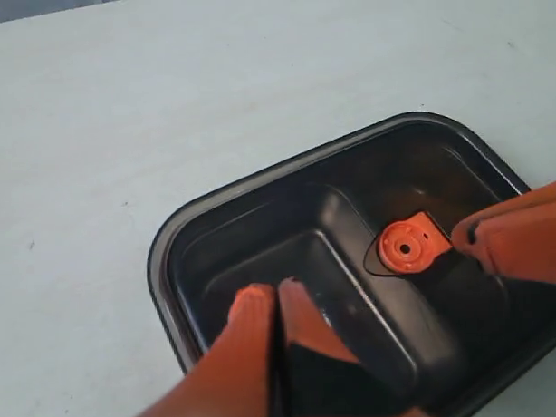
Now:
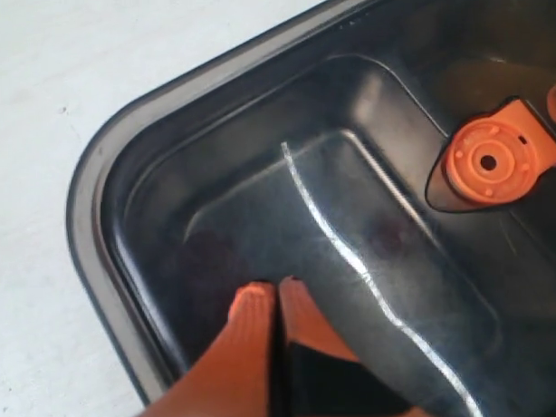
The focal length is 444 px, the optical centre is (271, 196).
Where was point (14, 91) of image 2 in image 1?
[93, 189]
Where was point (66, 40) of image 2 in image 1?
[132, 158]
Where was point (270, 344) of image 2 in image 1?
on the gripper
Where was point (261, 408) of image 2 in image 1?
on the gripper
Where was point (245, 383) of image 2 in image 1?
on the gripper
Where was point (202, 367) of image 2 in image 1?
on the gripper
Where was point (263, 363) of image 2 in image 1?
on the gripper
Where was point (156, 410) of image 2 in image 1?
on the gripper
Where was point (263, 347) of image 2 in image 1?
on the gripper
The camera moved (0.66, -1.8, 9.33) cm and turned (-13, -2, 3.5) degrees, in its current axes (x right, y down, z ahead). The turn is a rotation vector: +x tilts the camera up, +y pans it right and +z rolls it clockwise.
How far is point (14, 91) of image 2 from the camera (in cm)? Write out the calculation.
In image 1: (93, 189)
Lens distortion: small
Without the rotation = (93, 189) rotated by (13, 2, -3.5) degrees = (103, 98)
Parallax in x = 103 - 14 = 89 px
Pixels from centre = 103 - 271 = -168 px
Depth = (focal length * move right - pixels from centre * move ahead) / parallax = (444 * 0.66 - (-168) * 9.33) / 89 = (293.04 - (-1567.44)) / 89 = 1860.48 / 89 = 20.9 cm
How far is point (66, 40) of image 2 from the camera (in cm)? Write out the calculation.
In image 1: (132, 158)
Lens distortion: small
Without the rotation = (132, 158) rotated by (13, 2, -3.5) degrees = (138, 62)
Parallax in x = 138 - 66 = 72 px
Pixels from centre = 138 - 271 = -133 px
Depth = (focal length * move right - pixels from centre * move ahead) / parallax = (444 * 0.66 - (-133) * 9.33) / 72 = (293.04 - (-1240.89)) / 72 = 1533.93 / 72 = 21.3 cm
